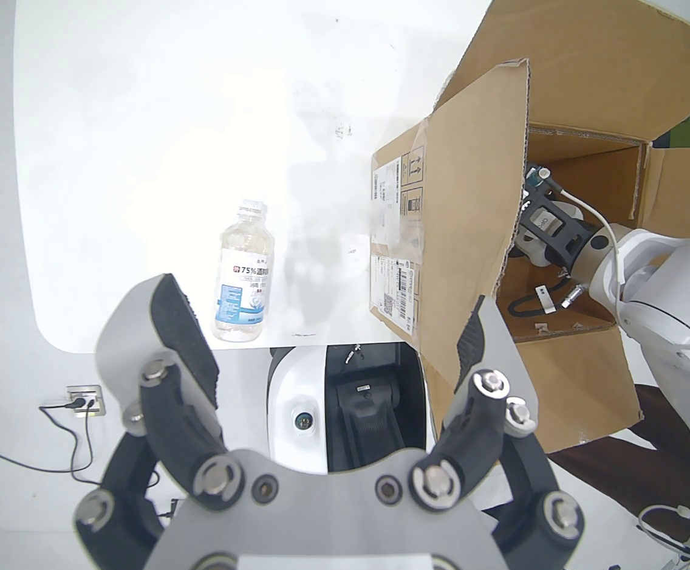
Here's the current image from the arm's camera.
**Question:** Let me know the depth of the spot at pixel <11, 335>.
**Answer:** 32.2 in

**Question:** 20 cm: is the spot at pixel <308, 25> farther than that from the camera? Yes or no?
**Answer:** yes

